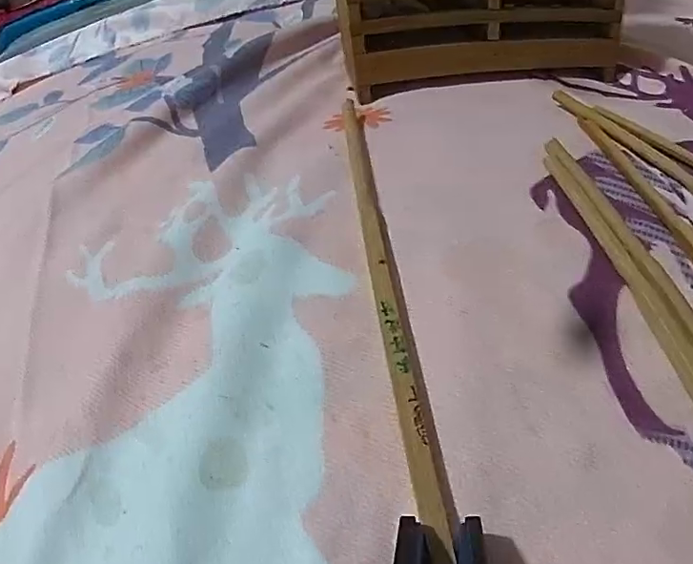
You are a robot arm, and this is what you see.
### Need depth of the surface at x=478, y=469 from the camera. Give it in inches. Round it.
5 inches

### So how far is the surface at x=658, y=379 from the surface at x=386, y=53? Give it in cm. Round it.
20 centimeters

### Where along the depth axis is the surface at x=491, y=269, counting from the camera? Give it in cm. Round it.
18 centimeters

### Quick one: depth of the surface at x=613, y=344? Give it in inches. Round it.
6 inches

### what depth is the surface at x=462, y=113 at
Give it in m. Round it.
0.26 meters

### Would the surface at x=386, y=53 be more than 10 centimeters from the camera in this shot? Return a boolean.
True

